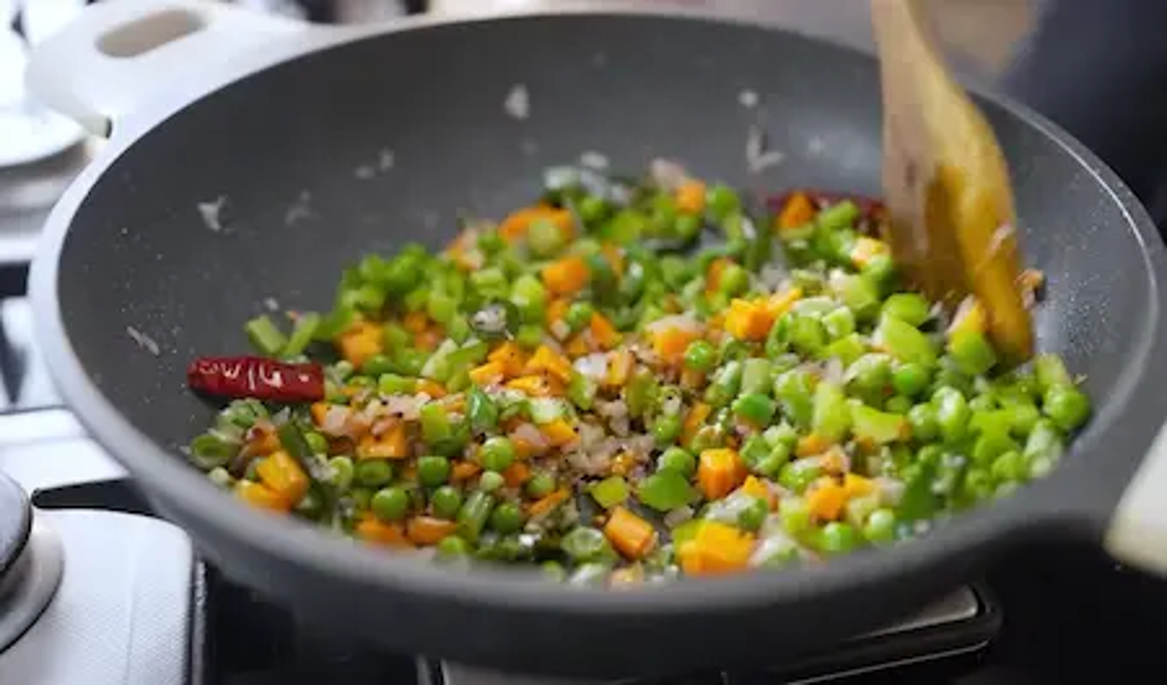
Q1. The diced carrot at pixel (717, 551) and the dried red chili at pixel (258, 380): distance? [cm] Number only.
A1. 13.1

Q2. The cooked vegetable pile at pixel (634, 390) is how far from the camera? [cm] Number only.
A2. 56.5

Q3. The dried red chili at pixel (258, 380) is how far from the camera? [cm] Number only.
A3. 55.7

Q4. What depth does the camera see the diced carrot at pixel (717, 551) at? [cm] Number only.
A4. 50.5

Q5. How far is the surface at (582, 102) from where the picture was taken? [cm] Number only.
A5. 62.4

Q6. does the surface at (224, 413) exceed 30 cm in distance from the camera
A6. yes

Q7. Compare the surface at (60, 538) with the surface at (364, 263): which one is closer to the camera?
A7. surface at (60, 538)

